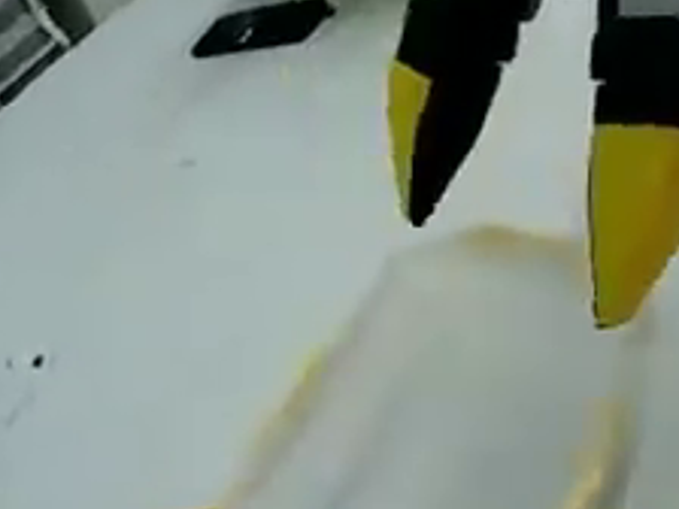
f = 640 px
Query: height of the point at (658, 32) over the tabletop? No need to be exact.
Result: Its height is 184 millimeters.
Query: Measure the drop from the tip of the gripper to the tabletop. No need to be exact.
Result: The drop is 131 millimeters.
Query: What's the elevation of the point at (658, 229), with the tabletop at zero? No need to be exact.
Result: Its height is 149 millimeters.
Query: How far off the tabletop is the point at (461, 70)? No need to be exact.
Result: Its height is 157 millimeters.
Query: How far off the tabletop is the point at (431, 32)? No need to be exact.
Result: It's 169 millimeters up.
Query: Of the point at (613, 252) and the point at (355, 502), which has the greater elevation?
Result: The point at (613, 252) is higher.
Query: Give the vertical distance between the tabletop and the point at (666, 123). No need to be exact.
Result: It's 170 millimeters up.
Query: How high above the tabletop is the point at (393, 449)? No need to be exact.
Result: Its height is 0 millimeters.
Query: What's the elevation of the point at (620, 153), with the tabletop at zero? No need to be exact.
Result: It's 163 millimeters up.
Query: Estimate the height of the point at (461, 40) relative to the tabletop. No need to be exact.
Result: Its height is 165 millimeters.
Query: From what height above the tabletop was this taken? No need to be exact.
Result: It's 246 millimeters up.
